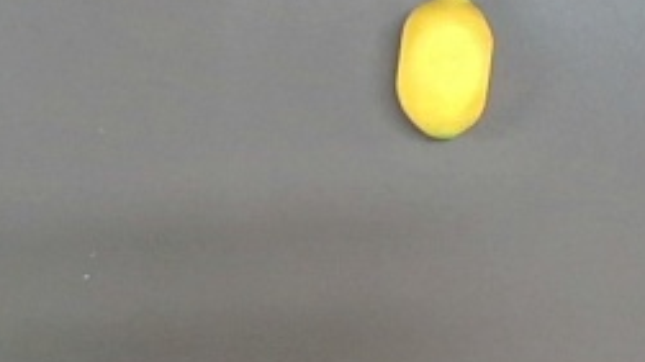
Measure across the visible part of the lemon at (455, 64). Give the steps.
Actual span: about 5.6 cm
Opposite edges: (398, 59), (490, 68)
Span in pixels = sqrt((490 - 398)^2 + (68 - 59)^2) = 92 px
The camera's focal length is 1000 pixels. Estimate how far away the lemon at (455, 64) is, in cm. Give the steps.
Distance from the camera = focal length * actual span / span in pixels = 1000 * 5.6 / 92 = 60.9 cm
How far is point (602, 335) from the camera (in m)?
0.655
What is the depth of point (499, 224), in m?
0.652
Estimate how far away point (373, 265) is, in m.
0.655
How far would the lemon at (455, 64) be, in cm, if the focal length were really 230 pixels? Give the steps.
Distance from the camera = focal length * actual span / span in pixels = 230 * 5.6 / 92 = 14.0 cm
